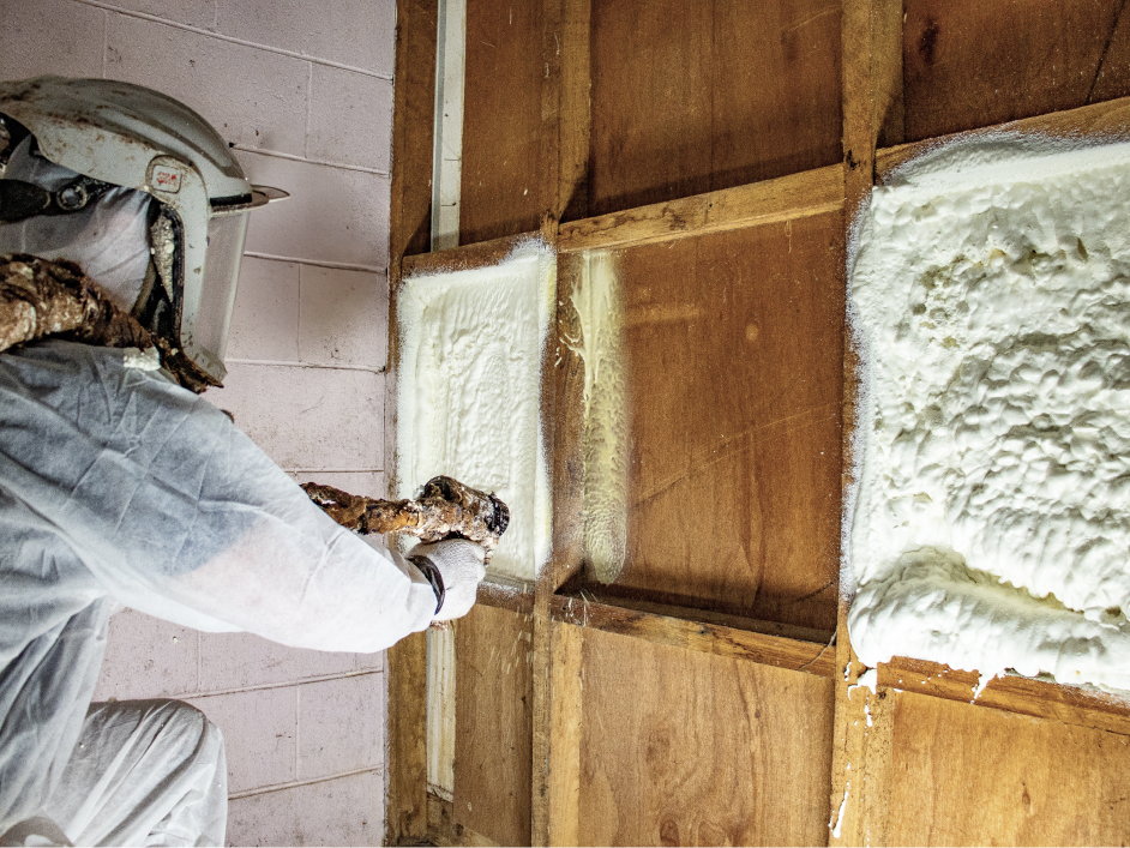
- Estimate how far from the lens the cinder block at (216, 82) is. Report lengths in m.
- 1.93 meters
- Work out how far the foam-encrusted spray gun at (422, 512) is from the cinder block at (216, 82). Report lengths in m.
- 0.96 meters
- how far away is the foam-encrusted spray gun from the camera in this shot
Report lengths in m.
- 1.56 meters
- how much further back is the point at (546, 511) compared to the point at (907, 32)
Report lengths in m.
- 0.39 meters
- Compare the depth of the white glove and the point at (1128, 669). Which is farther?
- The white glove
